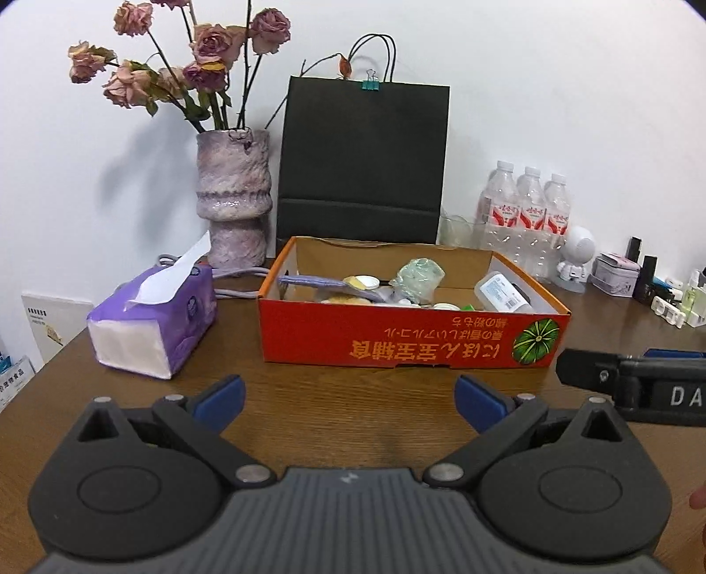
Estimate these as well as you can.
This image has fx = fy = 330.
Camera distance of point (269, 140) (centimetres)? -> Approximately 49.8 cm.
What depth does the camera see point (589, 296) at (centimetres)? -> Approximately 55.6 cm.
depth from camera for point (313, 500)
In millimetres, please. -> Approximately 51 mm.
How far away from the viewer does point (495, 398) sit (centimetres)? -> Approximately 10.6 cm.
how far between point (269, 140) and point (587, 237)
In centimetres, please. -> Approximately 63.7 cm.
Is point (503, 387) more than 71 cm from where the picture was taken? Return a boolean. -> False
